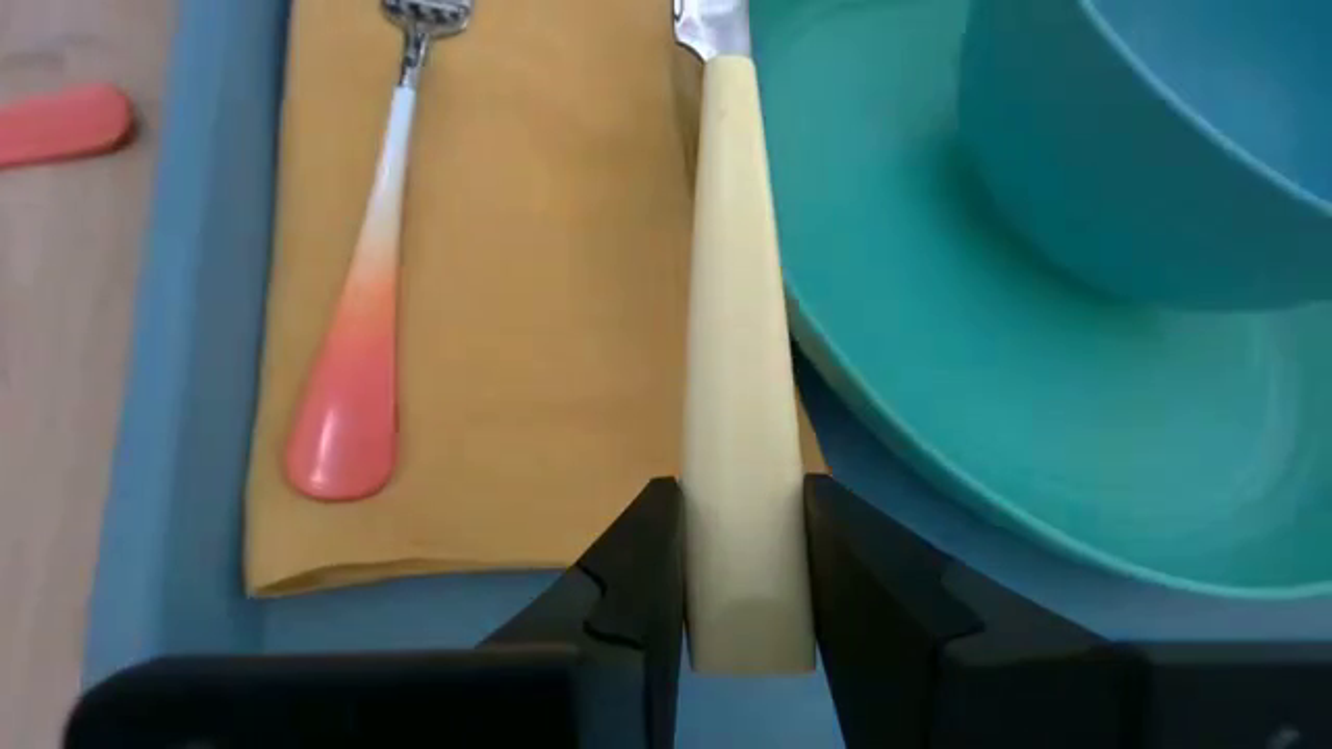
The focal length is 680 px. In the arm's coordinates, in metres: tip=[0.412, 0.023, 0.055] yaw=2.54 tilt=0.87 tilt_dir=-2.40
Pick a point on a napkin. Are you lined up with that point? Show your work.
Napkin: pixel (544, 288)
Going straight down, the gripper lands at: (734, 498)
Offset right in the image ≈ -0.033 m
Offset up in the image ≈ 0.069 m
Image right, in the arm's axes = (cos(yaw), sin(yaw)) = (cos(2.54), sin(2.54)) = (-0.824, 0.566)
Image up, in the arm's axes = (-sin(yaw), cos(yaw)) = (-0.566, -0.824)
Move = offset right × image right + offset up × image up = -0.033 × (-0.824, 0.566) + 0.069 × (-0.566, -0.824) = (-0.012, -0.076) m
Target = tip + move = (0.412, 0.023) + (-0.012, -0.076) = (0.400, -0.053) m
Distance to move = √((-0.012)² + (-0.076)²) = 0.077 m
Lined up (within 0.02 m)? 0.077 ≥ 0.02, so no
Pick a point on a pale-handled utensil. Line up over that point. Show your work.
Pale-handled utensil: pixel (752, 621)
Going straight down, the gripper lands at: (734, 498)
Offset right in the image ≈ -0.002 m
Offset up in the image ≈ -0.021 m
Image right, in the arm's axes = (cos(yaw), sin(yaw)) = (cos(2.54), sin(2.54)) = (-0.824, 0.566)
Image up, in the arm's axes = (-sin(yaw), cos(yaw)) = (-0.566, -0.824)
Move = offset right × image right + offset up × image up = -0.002 × (-0.824, 0.566) + (-0.021) × (-0.566, -0.824) = (0.014, 0.016) m
Target = tip + move = (0.412, 0.023) + (0.014, 0.016) = (0.426, 0.039) m
Distance to move = √(0.014² + 0.016²) = 0.021 m
Lined up already (within 0.02 m)? 0.021 ≥ 0.02, so no
